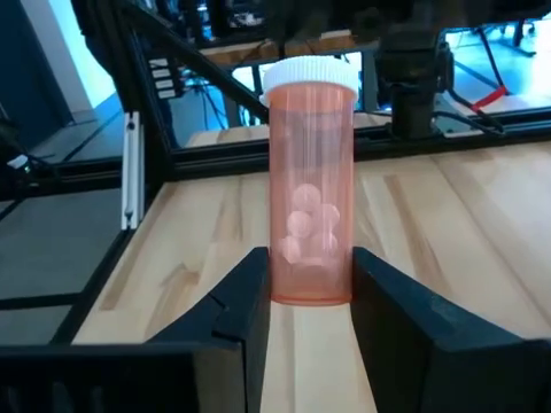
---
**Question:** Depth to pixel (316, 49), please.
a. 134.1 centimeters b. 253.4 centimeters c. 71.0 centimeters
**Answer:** a

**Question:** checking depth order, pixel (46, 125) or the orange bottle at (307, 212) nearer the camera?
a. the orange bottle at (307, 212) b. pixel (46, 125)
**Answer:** a

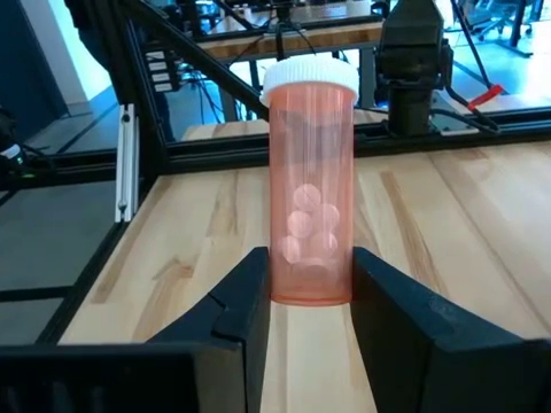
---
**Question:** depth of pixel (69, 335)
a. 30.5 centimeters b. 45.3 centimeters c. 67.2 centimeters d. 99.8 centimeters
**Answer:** a

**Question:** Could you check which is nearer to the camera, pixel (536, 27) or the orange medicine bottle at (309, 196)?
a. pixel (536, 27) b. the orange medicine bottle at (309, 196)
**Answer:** b

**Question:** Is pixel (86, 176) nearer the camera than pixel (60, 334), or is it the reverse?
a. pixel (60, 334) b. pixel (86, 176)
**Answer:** a

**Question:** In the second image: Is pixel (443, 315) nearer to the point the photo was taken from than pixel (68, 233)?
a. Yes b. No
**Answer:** a

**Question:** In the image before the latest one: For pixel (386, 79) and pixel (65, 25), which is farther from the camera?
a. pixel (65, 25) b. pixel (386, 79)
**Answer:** a

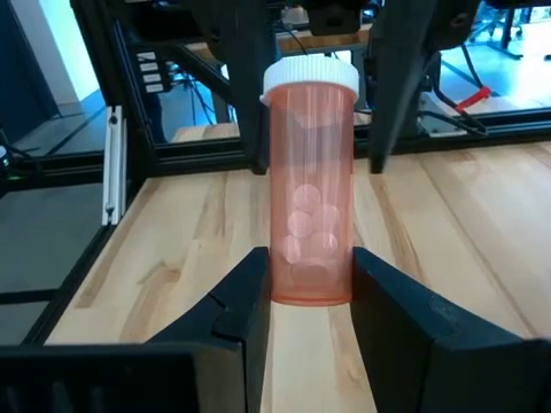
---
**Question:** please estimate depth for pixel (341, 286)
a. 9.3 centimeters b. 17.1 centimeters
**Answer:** a

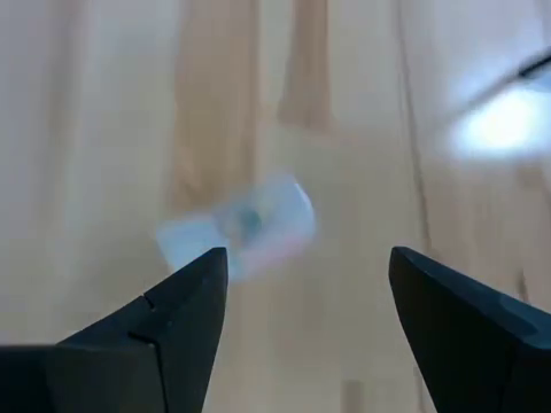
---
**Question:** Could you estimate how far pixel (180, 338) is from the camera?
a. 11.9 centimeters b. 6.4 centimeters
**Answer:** b

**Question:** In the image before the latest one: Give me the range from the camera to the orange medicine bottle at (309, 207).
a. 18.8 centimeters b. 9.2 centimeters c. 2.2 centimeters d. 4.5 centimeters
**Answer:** b

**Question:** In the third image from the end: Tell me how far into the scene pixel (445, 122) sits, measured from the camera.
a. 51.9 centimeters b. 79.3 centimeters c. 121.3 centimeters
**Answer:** a

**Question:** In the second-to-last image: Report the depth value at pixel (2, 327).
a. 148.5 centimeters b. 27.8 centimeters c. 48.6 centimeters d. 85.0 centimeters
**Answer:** a

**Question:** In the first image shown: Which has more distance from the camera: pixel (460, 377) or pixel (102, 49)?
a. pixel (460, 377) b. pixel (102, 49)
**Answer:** b

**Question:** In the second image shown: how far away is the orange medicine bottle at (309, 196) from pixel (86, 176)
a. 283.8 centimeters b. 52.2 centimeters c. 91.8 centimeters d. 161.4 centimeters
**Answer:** b

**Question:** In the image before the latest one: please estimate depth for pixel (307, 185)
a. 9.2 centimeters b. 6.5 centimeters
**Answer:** a

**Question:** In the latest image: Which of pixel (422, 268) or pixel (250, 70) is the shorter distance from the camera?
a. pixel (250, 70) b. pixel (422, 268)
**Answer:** b

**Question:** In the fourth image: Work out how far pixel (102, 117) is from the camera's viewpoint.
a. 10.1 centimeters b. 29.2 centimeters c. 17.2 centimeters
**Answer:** c

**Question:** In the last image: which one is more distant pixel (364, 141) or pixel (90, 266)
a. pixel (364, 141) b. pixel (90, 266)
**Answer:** a

